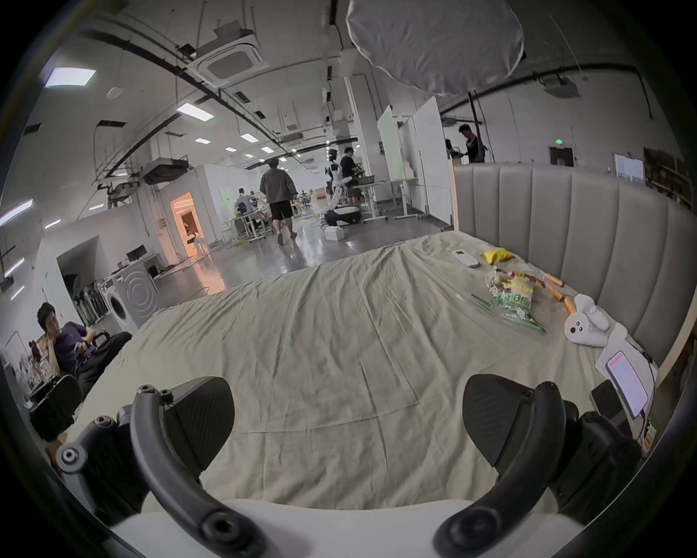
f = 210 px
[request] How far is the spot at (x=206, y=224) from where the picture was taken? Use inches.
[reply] Close to 229 in.
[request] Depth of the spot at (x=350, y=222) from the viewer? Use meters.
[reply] Roughly 3.90 m.
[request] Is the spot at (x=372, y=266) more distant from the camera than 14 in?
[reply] Yes
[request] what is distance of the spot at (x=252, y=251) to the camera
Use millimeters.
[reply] 4130 mm.
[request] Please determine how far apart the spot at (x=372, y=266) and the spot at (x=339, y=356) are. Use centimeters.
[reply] The distance is about 46 cm.
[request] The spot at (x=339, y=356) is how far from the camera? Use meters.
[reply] 0.44 m.
